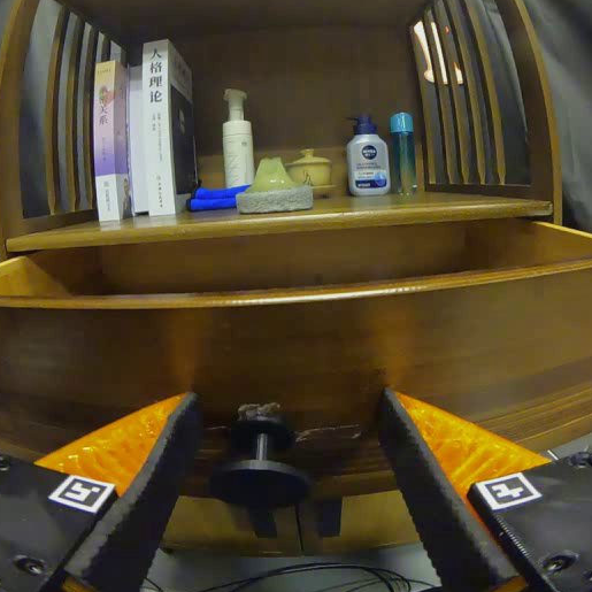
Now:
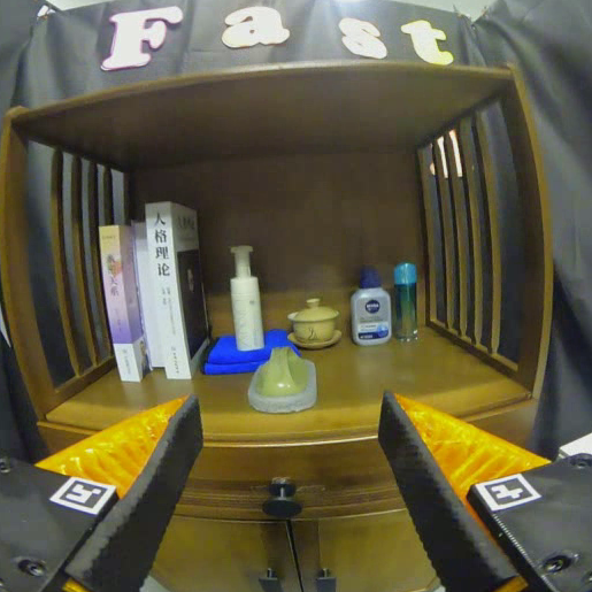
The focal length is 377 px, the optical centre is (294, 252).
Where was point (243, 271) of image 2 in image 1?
[236, 116]
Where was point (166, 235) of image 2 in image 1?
[161, 67]
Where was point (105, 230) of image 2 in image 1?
[101, 67]
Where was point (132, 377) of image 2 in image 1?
[112, 216]
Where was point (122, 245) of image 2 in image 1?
[116, 80]
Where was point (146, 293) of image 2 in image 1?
[135, 128]
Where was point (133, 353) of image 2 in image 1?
[116, 187]
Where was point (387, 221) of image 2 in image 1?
[381, 88]
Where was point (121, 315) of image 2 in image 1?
[107, 145]
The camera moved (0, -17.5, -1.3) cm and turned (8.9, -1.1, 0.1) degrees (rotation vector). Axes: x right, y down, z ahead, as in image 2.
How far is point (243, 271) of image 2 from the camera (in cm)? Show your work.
Match in image 1: (236, 116)
Lens distortion: too large to triangulate
Depth ≈ 56.1 cm
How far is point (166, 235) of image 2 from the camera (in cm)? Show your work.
Match in image 1: (161, 67)
Lens distortion: too large to triangulate
Depth ≈ 45.7 cm
